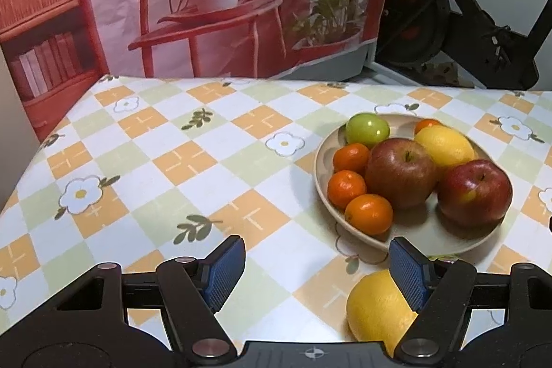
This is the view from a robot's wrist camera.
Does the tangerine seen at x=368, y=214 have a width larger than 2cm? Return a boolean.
True
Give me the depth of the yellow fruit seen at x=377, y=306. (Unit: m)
Looks like 0.209m.
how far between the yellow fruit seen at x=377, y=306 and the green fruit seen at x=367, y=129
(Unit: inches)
Somewhere around 7.7in.
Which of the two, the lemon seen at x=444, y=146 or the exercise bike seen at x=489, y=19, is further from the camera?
The exercise bike, I'd say.
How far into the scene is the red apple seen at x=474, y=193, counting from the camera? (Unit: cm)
It's 27.7cm away.
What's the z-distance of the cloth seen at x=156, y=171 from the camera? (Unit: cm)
Roughly 36.0cm from the viewpoint.
